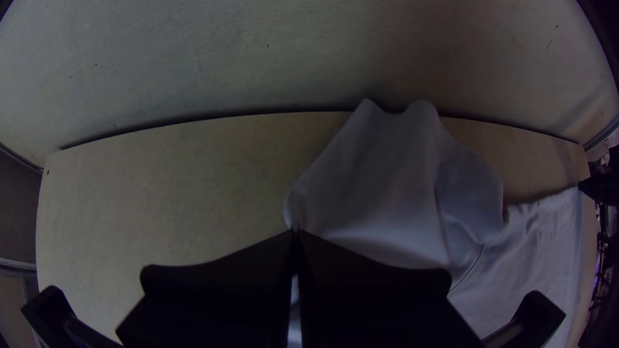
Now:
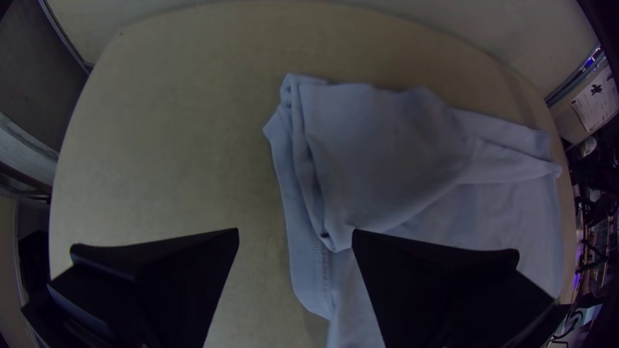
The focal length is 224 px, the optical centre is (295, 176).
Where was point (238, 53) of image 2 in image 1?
hidden
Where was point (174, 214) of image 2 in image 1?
out of view
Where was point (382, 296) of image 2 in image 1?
on the gripper
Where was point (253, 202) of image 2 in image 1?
out of view
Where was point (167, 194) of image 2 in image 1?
out of view
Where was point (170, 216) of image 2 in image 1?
out of view
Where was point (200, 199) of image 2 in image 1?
out of view
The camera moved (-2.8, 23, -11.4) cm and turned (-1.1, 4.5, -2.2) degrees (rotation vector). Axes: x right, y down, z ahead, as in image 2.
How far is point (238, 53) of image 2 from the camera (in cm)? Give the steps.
Match in image 1: hidden, so can't triangulate
Estimated depth ≈ 22.6 cm
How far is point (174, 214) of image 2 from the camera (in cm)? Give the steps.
Match in image 1: out of view, so can't triangulate
Estimated depth ≈ 16.7 cm
